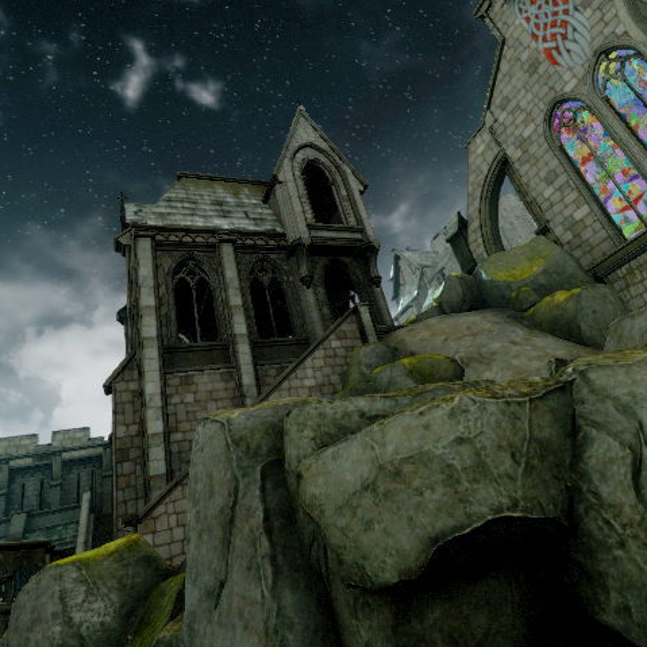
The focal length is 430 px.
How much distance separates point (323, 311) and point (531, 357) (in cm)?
1030

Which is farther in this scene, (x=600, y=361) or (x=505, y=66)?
(x=505, y=66)

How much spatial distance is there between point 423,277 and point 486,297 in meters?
41.7

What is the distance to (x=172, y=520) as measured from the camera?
11.6 meters

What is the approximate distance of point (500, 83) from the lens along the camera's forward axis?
64.4 ft

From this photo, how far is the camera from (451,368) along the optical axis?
1182cm

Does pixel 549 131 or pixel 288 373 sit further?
pixel 549 131

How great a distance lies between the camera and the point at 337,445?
4537 millimetres

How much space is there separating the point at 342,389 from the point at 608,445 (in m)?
11.8

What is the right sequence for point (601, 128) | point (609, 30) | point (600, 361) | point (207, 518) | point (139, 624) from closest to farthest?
point (600, 361) → point (207, 518) → point (139, 624) → point (609, 30) → point (601, 128)

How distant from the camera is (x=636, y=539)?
321 cm

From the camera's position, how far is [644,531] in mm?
3203

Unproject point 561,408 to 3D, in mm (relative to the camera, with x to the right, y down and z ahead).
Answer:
(1955, 693, 3566)

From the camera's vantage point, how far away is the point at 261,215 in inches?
863

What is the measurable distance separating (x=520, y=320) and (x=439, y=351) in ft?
9.87

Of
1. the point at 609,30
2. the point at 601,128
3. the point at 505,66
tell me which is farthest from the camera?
the point at 601,128

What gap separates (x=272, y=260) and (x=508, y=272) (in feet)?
33.7

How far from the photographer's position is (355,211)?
2212 centimetres

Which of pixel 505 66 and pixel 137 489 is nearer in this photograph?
pixel 137 489

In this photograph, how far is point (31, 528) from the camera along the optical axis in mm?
24719

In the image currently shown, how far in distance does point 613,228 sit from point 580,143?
9694 mm

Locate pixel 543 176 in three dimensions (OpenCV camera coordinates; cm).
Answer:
(938, -630, 1794)

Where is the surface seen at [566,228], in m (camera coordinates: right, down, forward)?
(9.86, -3.86, 17.17)
